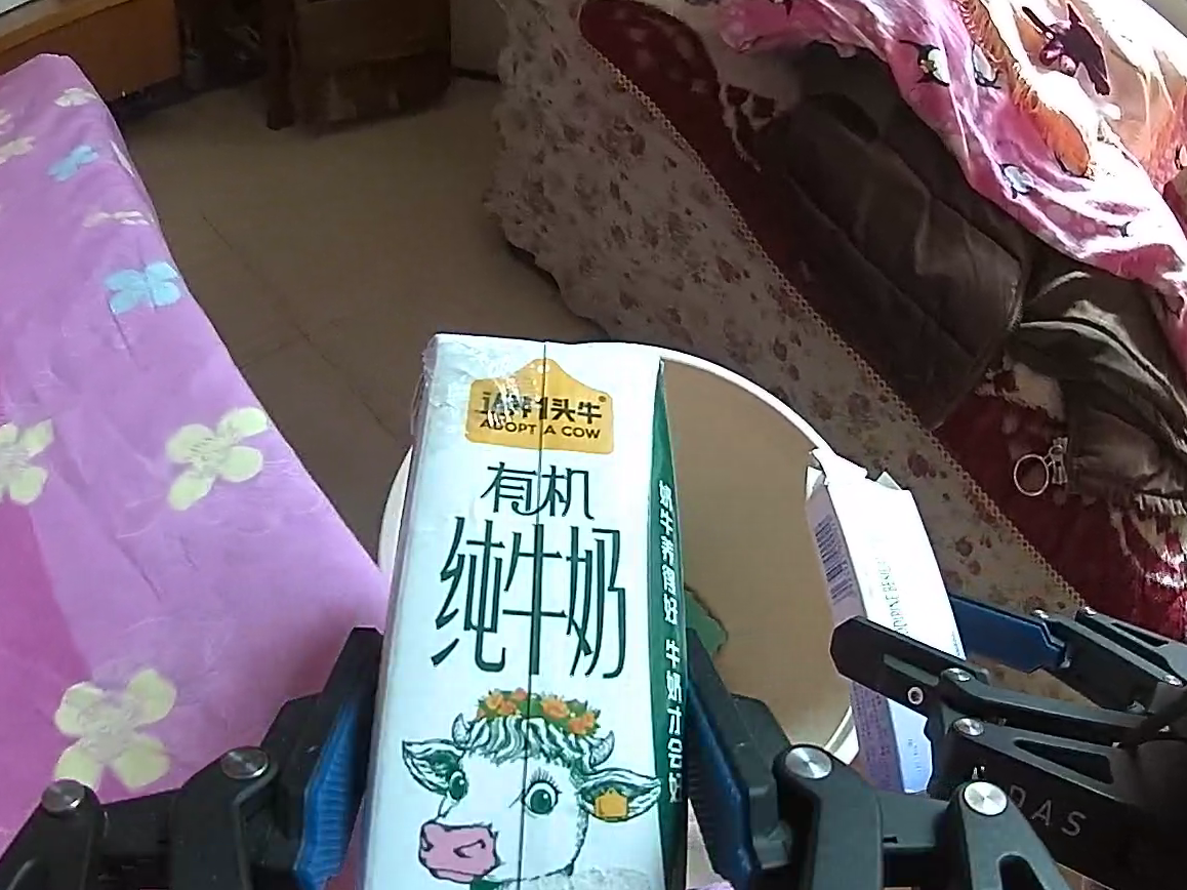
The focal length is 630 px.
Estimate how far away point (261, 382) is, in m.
0.769
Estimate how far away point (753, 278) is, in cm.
56.7
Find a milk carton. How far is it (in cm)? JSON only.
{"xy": [527, 757], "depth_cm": 8.3}
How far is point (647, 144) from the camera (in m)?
0.595
